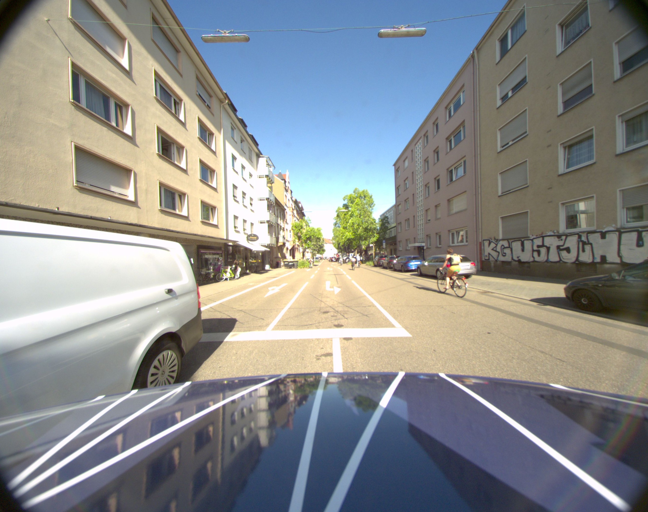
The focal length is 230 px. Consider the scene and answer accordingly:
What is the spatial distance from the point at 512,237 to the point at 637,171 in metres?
5.90

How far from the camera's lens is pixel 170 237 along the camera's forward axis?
457 inches

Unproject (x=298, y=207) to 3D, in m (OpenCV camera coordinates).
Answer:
(-7.42, -14.34, 63.94)

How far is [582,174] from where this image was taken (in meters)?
9.61

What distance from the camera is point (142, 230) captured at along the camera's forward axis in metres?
8.74

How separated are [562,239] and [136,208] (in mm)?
19251

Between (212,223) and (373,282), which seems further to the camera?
(212,223)

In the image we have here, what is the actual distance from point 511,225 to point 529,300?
801 cm

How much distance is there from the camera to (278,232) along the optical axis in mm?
38799

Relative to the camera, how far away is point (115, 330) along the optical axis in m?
2.00

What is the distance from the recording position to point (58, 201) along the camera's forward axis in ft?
23.1

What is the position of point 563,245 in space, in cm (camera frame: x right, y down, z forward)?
(1104, -58, 1056)

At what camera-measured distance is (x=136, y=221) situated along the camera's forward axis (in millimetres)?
9892

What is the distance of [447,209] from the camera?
20539mm

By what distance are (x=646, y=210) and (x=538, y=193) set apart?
3678 millimetres

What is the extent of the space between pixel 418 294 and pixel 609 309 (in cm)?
491

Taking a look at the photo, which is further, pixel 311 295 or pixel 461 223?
pixel 461 223

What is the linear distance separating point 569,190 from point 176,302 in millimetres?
15159

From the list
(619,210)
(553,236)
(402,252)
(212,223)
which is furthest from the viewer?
(402,252)

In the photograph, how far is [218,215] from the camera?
17.3 m

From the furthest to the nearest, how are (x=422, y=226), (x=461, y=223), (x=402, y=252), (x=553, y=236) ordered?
1. (x=402, y=252)
2. (x=422, y=226)
3. (x=461, y=223)
4. (x=553, y=236)

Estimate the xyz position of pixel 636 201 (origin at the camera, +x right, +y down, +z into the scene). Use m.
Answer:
(11.01, -2.01, 8.04)

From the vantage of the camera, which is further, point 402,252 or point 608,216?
point 402,252
